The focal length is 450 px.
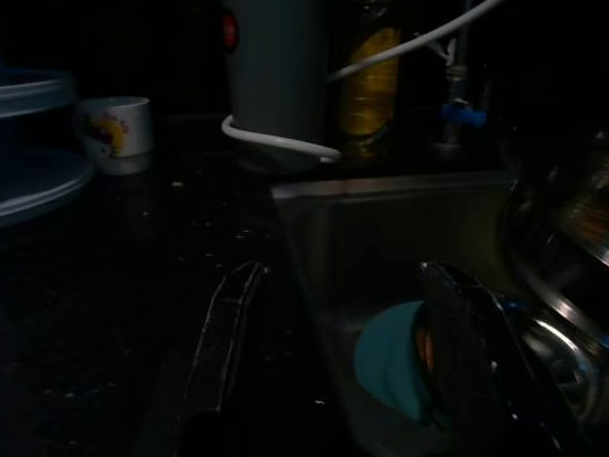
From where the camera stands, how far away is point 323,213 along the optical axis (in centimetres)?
49.8

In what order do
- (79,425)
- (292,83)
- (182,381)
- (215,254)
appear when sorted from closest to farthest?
1. (182,381)
2. (79,425)
3. (215,254)
4. (292,83)

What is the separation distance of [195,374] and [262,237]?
0.299m

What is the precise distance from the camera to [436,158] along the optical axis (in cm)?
56.2

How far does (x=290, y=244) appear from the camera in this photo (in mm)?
358

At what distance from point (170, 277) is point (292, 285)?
0.085m

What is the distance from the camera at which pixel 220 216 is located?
405 millimetres

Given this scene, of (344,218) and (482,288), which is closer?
(482,288)

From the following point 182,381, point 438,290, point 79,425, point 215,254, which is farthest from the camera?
point 215,254

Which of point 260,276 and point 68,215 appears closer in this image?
point 260,276

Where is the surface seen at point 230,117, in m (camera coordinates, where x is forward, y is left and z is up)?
(0.523, 0.087, 0.129)

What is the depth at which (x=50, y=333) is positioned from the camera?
0.835 feet

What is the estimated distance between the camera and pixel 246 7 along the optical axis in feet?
1.422

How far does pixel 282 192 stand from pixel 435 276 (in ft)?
1.402

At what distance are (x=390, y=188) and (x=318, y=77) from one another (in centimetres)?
15.5

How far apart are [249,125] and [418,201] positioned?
0.215 meters

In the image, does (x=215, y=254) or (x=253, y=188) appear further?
(x=253, y=188)

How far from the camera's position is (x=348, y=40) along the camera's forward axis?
530mm

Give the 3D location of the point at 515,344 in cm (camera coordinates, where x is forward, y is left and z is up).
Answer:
(7.4, -3.5, -1.9)

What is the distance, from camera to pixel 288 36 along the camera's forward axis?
443 mm

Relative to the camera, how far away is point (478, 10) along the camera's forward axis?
423mm

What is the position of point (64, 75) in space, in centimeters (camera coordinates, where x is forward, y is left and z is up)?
(45.6, 24.3, 15.5)

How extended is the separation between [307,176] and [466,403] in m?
0.454
